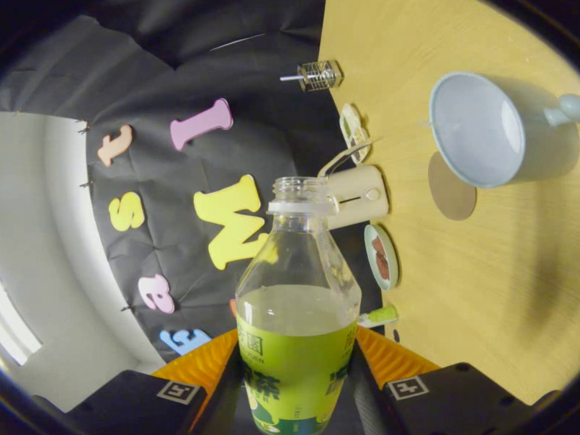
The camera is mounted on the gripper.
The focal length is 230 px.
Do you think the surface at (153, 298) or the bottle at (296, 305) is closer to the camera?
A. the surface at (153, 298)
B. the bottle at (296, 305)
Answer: B.
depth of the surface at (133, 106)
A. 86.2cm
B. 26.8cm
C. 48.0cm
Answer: A.
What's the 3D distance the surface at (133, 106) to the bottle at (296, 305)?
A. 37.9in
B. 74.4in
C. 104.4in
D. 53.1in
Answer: D.
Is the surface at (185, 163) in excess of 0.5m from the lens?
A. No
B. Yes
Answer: B.
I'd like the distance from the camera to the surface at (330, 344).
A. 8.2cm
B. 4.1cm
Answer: A.
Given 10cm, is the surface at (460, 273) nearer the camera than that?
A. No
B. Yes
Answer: A.
